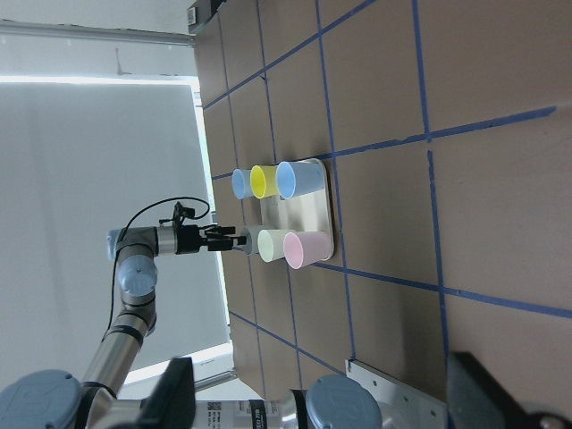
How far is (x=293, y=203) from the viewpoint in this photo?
3.251 feet

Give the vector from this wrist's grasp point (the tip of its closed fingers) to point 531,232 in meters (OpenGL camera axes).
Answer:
(0.288, 0.035, -0.351)

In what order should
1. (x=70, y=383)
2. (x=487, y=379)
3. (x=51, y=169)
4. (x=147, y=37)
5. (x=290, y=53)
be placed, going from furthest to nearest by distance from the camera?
(x=51, y=169), (x=147, y=37), (x=290, y=53), (x=70, y=383), (x=487, y=379)

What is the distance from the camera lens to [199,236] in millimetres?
1008

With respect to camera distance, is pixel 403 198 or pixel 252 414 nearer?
pixel 252 414

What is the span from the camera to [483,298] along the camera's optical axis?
1.910ft

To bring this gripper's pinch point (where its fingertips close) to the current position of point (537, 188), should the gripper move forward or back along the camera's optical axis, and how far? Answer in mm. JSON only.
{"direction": "forward", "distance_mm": 337}

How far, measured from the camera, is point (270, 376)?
4.077 feet

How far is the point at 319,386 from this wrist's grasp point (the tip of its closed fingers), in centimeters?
50.3

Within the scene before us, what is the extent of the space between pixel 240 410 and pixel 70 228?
6.210ft

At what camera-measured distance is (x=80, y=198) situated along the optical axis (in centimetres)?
217.7

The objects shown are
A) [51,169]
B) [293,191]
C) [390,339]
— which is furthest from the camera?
[51,169]

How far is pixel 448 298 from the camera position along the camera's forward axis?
63.5cm

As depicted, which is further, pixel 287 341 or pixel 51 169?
pixel 51 169

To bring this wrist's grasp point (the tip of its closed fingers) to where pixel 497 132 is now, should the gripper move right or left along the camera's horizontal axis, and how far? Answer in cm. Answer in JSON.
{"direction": "right", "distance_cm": 25.6}

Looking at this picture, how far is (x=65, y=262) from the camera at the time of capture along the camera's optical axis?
84.02 inches

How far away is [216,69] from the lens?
4.190 ft

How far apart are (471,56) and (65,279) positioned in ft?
7.13

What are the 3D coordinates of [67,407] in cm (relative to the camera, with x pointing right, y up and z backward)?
(-27.8, -24.3, -52.2)

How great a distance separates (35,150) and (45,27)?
3.488ft

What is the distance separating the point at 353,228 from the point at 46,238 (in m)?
1.86

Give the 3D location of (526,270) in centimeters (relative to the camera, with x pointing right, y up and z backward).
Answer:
(30.1, -7.0, -52.2)

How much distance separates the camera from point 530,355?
0.53 metres

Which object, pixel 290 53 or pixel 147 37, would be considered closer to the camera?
pixel 290 53

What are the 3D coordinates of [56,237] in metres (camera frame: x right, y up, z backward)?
(-1.179, -0.116, -2.119)

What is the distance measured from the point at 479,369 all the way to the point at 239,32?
44.95 inches

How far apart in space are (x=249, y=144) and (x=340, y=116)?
40.7cm
